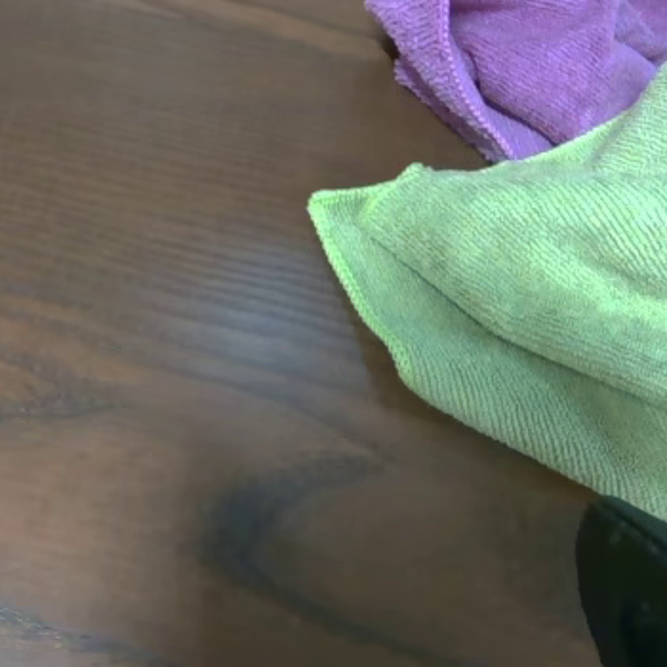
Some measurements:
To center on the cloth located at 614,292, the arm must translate right.
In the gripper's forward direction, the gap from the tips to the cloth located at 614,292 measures 9.7 centimeters.
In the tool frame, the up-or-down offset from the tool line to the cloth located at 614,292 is 0.4 centimeters up.
